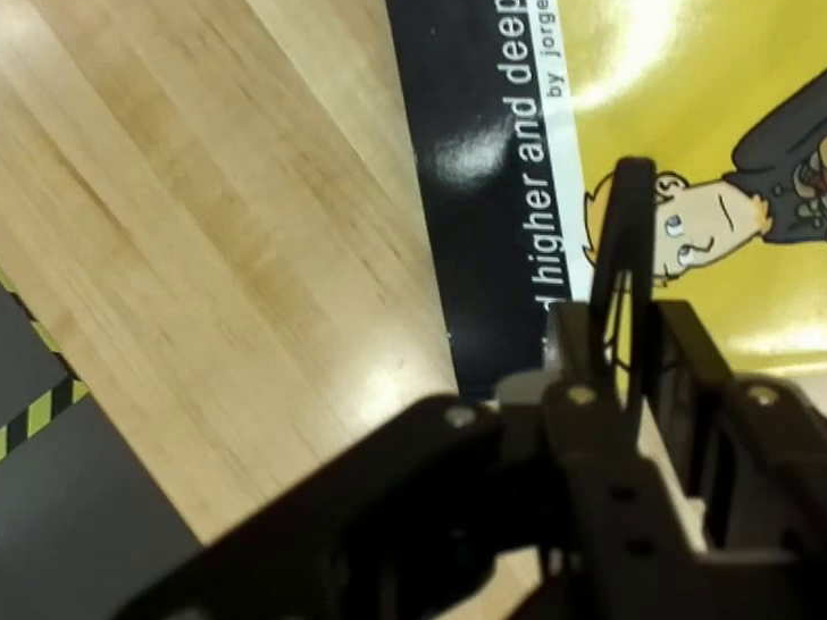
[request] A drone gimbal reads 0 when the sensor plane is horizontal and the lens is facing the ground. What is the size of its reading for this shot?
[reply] 24°
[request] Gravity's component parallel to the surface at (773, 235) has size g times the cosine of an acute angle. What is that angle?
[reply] 88°
